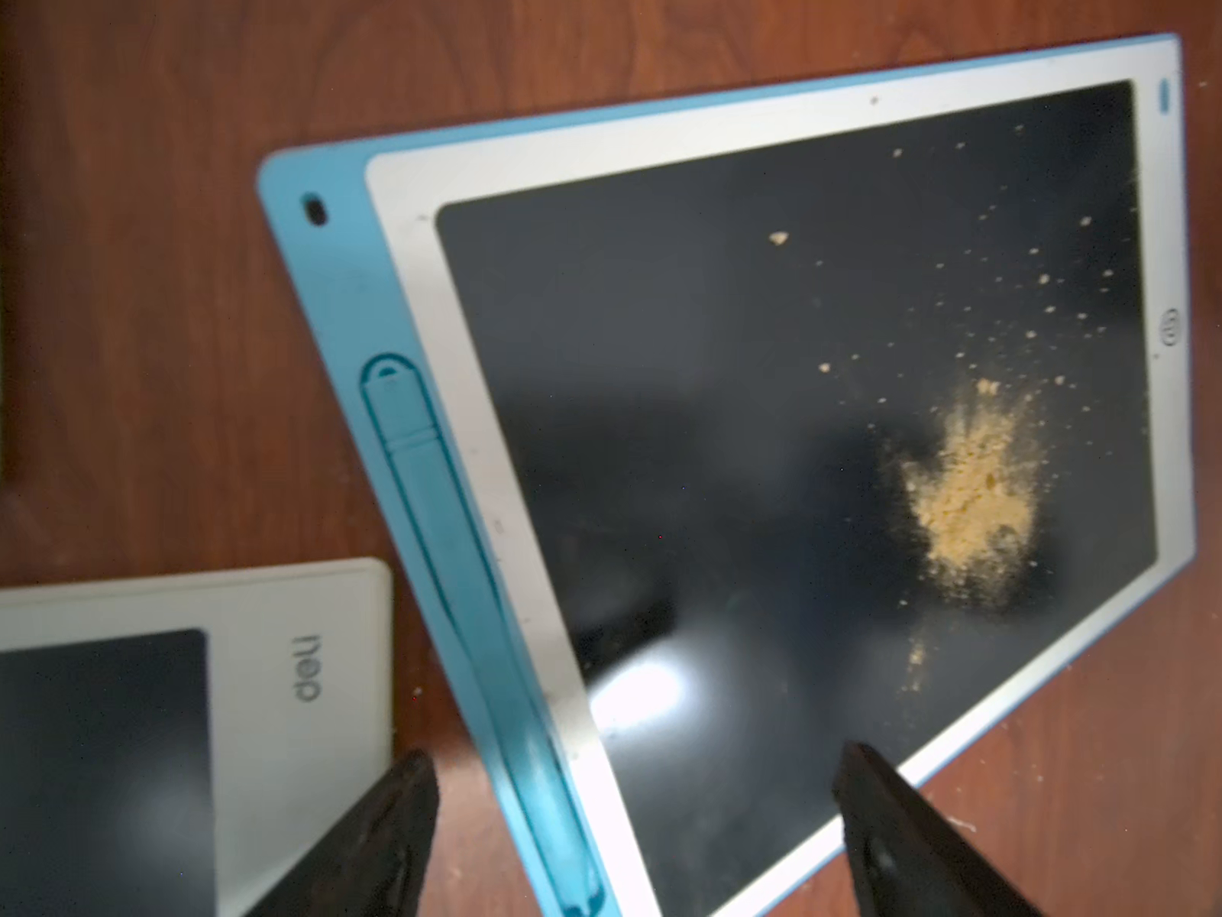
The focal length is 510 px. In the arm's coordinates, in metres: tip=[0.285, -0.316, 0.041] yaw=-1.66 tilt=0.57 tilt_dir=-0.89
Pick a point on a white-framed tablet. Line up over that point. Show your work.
White-framed tablet: pixel (156, 724)
Going straight down, the gripper lands at: (598, 702)
Offset right in the picture ≈ -0.077 m
Offset up in the picture ≈ 0.012 m (as if seen from straight overhead; perspective puts the point's pixel below the landing spot)
Picture right, in the arm's axes = (cos(yaw), sin(yaw)) = (cos(-1.66), sin(-1.66)) = (-0.089, -0.996)
Picture up, in the arm's axes = (-sin(yaw), cos(yaw)) = (0.996, -0.089)
Move = offset right * picture right + offset up * picture up = -0.077 * (-0.089, -0.996) + 0.012 * (0.996, -0.089) = (0.019, 0.076) m
Target = tip + move = (0.285, -0.316) + (0.019, 0.076) = (0.304, -0.240) m
Length of the move = sqrt(0.019^2 + 0.076^2) = 0.078 m
Lined up already (within 0.02 m)? 0.078 >= 0.02, so no
